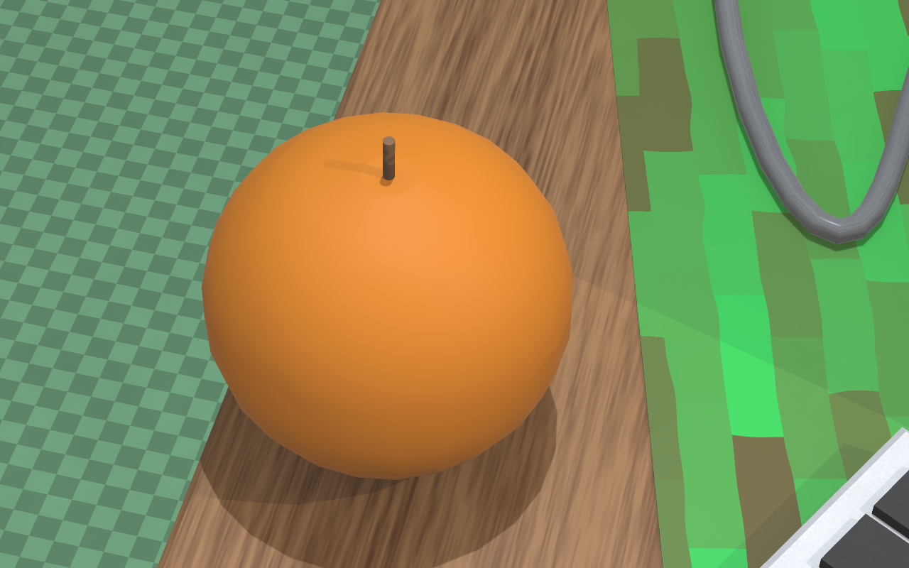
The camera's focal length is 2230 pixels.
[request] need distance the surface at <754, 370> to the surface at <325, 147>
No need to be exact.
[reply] It's about 12 centimeters.
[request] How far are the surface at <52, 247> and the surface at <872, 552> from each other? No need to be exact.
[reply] Straight line: 127 centimeters.
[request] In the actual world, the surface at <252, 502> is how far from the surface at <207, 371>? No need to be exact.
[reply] About 111 centimeters apart.
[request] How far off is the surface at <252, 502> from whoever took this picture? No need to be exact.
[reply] 49 centimeters.
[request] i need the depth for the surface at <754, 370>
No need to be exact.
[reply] About 52 centimeters.
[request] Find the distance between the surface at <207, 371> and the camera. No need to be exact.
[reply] The camera is 160 centimeters from the surface at <207, 371>.
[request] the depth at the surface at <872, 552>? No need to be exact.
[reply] I'd estimate 47 centimeters.
